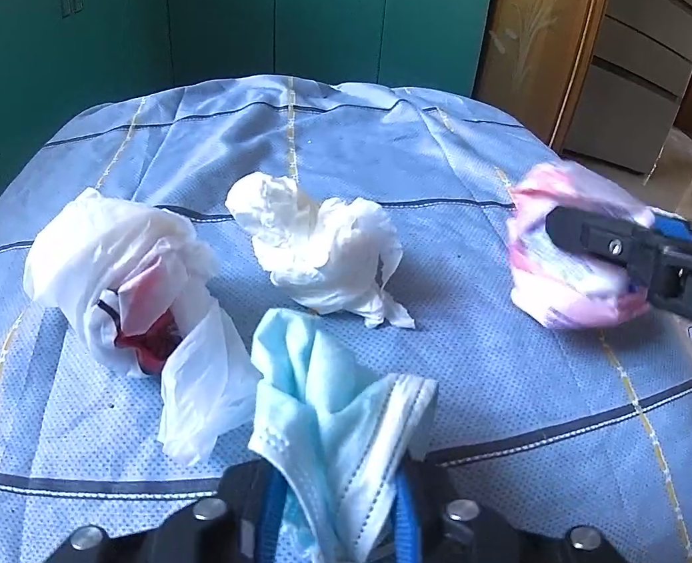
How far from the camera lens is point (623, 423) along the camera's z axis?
5.98 inches

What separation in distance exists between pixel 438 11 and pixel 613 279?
1.620 metres

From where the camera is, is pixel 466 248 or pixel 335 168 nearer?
pixel 466 248

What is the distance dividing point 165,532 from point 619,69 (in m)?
1.975

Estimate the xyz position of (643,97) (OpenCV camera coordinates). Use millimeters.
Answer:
(1332, -883, 1356)

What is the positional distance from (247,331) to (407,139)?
23.2cm

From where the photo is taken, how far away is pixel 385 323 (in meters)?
0.184

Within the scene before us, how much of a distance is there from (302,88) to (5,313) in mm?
339

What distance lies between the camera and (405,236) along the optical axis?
232 mm

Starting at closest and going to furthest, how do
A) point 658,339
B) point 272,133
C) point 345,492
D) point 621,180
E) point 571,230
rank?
point 345,492 → point 571,230 → point 658,339 → point 272,133 → point 621,180

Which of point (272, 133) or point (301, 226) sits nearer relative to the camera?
point (301, 226)

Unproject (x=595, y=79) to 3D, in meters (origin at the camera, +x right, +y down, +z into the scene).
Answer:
(1.032, -0.880, 1.327)

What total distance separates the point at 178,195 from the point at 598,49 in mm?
1767

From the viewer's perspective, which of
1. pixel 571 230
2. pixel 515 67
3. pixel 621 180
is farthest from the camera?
pixel 621 180

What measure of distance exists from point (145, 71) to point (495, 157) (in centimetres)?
128.3

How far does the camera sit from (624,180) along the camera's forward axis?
1.597m

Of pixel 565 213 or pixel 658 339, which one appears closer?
pixel 565 213

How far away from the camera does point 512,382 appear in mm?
165

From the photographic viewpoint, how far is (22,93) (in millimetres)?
540

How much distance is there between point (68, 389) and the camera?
143 millimetres

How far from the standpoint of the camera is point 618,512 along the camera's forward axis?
12.1 centimetres

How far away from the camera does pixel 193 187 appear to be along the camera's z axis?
24.9 cm

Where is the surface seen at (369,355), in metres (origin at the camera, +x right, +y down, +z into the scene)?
(0.010, 0.031, 0.170)
